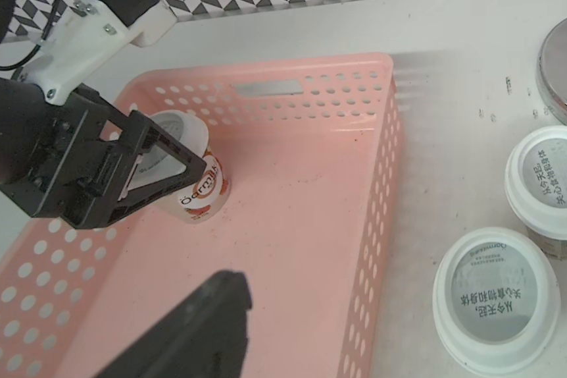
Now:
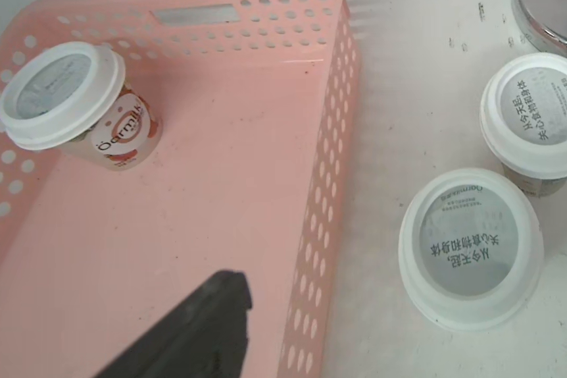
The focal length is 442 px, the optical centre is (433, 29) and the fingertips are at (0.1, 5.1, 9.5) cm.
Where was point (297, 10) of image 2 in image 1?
[352, 85]
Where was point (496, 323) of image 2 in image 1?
[518, 367]
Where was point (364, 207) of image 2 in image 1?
[404, 267]
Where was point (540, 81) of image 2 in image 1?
[558, 151]
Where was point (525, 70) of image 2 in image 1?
[545, 140]
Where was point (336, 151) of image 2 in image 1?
[381, 213]
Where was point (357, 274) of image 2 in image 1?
[397, 330]
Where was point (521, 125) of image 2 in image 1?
[541, 190]
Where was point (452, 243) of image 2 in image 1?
[480, 295]
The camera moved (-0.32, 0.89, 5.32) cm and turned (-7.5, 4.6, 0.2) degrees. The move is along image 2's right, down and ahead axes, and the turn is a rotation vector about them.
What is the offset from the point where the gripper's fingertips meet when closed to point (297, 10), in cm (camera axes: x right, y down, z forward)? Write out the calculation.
Match in image 1: (352, 85)
Lens distortion: small, but non-square pixels can throw off triangulation
Depth by eye: about 33.5 cm
Right of the camera = (x - centre x) * depth / focal length = (297 - 433) * 33.5 / 442 = -10.3 cm
Down from the camera = (y - centre y) * depth / focal length = (10 - 29) * 33.5 / 442 = -1.4 cm
From the fingertips = (right, down, depth) - fingertips = (-10.3, -1.4, 33.5) - (0.1, 5.1, 9.5) = (-10.4, -6.5, 24.0) cm
Would the fingertips close on that exact spot? no
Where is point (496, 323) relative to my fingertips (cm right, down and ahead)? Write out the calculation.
Match in image 1: (518, 367)
Lens distortion: small, but non-square pixels can throw off triangulation
Depth by eye: about 20.3 cm
Right of the camera: about 2.8 cm
Down from the camera: about 12.6 cm
From the fingertips = (right, down, depth) - fingertips = (2.8, 12.6, 20.3) - (0.1, 5.1, 9.5) = (2.7, 7.5, 10.8) cm
Would the fingertips close on that exact spot? no
